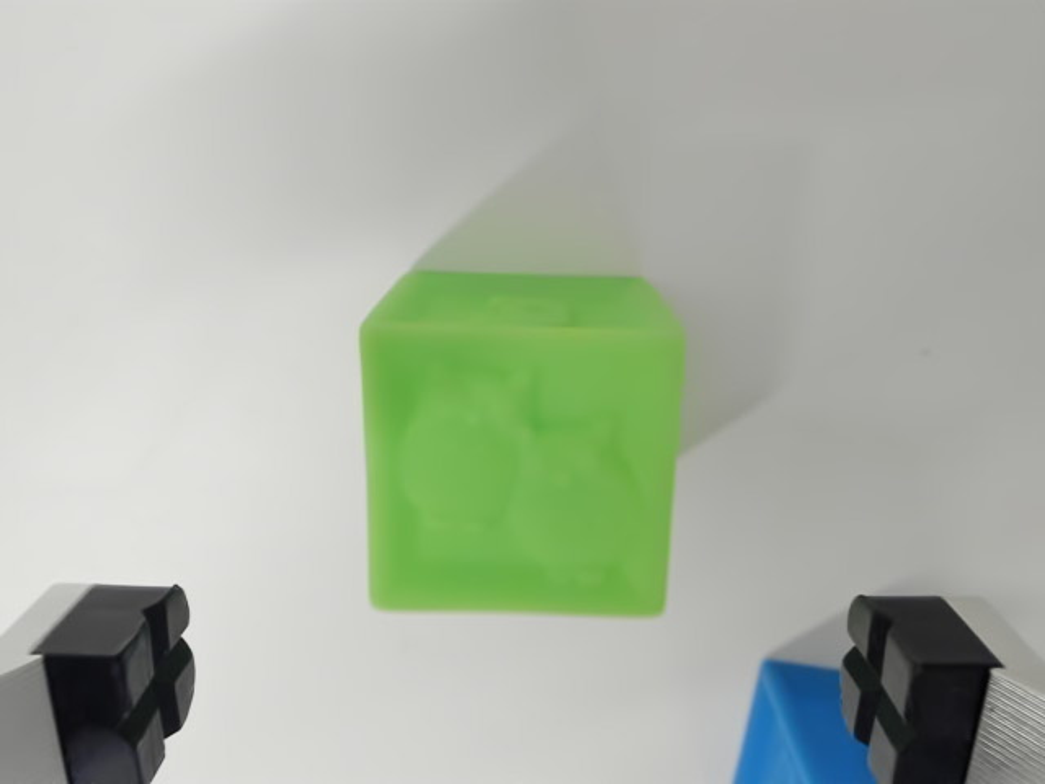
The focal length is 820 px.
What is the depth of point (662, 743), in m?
0.223
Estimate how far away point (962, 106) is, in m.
0.177
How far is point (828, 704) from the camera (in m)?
0.201
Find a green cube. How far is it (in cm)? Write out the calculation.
Pixel: (524, 392)
Edges: (367, 439), (677, 446)
Apparent size = √((677 − 367)² + (446 − 439)²) = 310 px
Physical size ≈ 5.3 cm
Depth = focal length × physical size ÷ apparent size = 820 × 5.3 ÷ 310 = 14.0 cm
